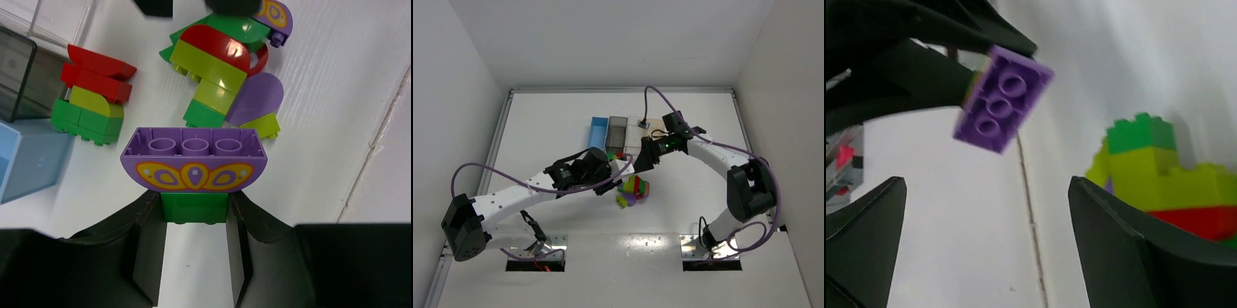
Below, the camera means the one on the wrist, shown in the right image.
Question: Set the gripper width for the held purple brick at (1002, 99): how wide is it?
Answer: 3.3 cm

